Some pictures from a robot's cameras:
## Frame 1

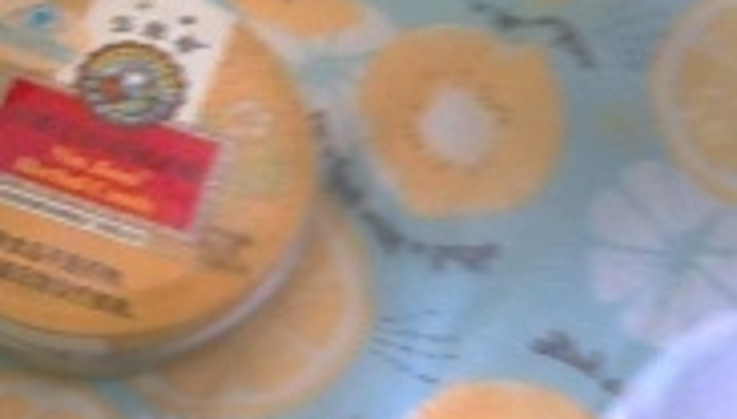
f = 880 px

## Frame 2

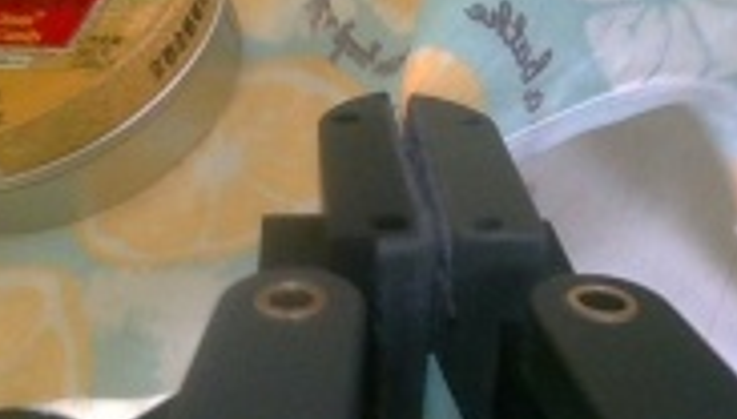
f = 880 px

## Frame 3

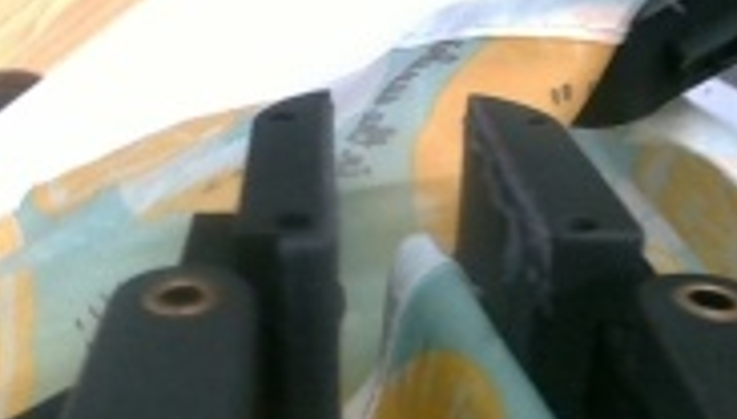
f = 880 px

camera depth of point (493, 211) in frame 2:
9.4 centimeters
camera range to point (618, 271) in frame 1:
17.6 centimeters
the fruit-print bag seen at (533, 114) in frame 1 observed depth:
18.8 centimeters
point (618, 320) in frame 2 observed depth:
7.9 centimeters
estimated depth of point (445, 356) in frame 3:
8.6 centimeters
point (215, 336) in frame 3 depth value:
7.4 centimeters
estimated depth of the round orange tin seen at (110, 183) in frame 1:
14.2 centimeters
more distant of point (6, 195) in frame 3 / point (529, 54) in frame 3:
point (6, 195) in frame 3
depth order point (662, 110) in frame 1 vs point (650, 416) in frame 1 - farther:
point (662, 110) in frame 1
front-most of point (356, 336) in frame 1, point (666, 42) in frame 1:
point (356, 336) in frame 1
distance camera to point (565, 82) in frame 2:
15.4 centimeters
